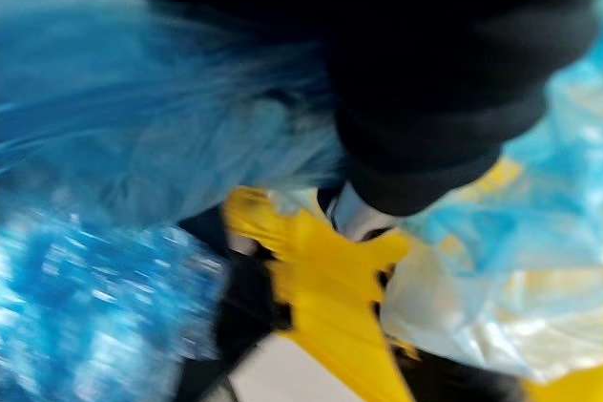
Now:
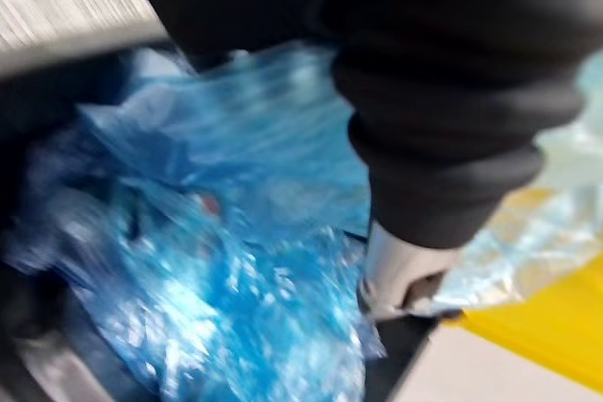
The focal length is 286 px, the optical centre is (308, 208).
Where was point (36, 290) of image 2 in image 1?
out of view
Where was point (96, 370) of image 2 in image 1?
out of view
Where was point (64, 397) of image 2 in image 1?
out of view
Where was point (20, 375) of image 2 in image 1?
out of view
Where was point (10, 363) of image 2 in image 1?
out of view
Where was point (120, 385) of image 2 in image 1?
out of view
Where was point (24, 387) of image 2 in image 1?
out of view
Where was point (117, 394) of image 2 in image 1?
out of view
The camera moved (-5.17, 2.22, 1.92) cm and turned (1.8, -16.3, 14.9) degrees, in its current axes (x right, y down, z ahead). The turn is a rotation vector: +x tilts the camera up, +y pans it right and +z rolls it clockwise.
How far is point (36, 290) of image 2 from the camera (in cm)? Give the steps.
Match in image 1: out of view, so can't triangulate
Estimated depth ≈ 18.5 cm
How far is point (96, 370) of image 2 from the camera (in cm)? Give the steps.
Match in image 1: out of view, so can't triangulate
Estimated depth ≈ 18.6 cm
